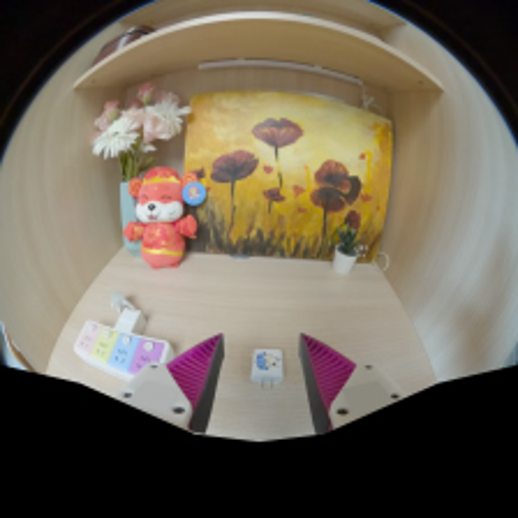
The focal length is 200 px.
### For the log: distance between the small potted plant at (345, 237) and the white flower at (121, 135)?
Straight line: 23.5 in.

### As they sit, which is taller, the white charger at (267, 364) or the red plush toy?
The red plush toy is taller.

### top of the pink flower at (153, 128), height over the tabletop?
It reaches 14.7 in.

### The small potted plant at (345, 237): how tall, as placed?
Its top is 5.1 in up.

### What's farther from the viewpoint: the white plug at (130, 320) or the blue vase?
Probably the blue vase.

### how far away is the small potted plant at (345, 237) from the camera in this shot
It's roughly 18.8 in from the lens.

